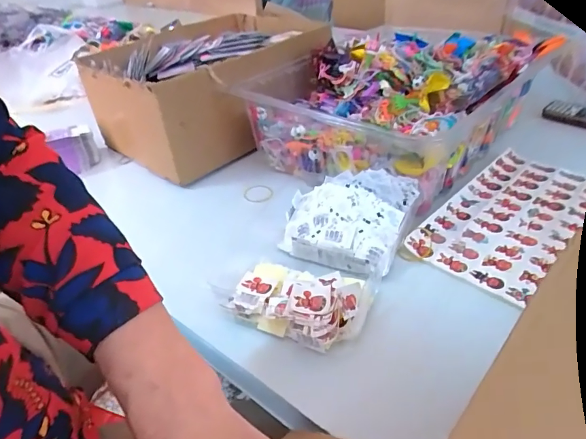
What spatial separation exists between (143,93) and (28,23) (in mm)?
1181

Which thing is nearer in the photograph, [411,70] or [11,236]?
[11,236]

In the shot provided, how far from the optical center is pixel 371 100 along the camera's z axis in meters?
0.653

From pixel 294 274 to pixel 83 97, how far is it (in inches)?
31.21

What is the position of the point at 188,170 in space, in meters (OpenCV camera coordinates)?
(-0.188, -0.088, 0.763)

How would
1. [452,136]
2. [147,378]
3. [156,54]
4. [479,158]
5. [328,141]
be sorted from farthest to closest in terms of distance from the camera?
[156,54]
[479,158]
[328,141]
[452,136]
[147,378]

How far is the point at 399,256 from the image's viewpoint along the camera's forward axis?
19.24 inches

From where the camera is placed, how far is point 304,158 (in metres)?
0.608

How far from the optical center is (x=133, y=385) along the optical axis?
8.42 inches

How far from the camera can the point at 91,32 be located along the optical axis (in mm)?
1305

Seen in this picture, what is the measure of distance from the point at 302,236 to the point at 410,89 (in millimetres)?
304

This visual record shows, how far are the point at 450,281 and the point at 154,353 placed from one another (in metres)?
0.334

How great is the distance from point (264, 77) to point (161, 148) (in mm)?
195

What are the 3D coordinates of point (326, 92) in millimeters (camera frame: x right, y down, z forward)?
(56, -212, 708)

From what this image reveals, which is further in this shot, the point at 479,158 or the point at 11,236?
the point at 479,158

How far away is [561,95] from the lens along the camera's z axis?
2.370ft

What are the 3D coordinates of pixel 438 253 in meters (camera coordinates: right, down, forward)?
(0.168, 0.039, 0.487)

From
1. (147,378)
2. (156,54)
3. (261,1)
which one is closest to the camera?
(147,378)

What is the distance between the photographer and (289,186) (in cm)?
60.4

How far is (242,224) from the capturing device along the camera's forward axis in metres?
0.563

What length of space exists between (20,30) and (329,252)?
1.437m

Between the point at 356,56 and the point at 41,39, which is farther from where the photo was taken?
the point at 41,39

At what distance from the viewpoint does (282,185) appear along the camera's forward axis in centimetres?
61.6
